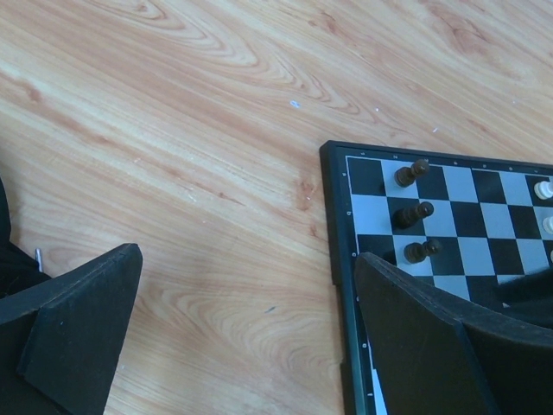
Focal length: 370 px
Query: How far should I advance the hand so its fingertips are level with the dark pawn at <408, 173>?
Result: ~131 mm
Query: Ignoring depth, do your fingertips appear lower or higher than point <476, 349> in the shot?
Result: higher
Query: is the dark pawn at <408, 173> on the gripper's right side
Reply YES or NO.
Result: YES
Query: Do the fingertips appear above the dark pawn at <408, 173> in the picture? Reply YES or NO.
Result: NO
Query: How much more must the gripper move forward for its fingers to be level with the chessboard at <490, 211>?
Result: ~130 mm
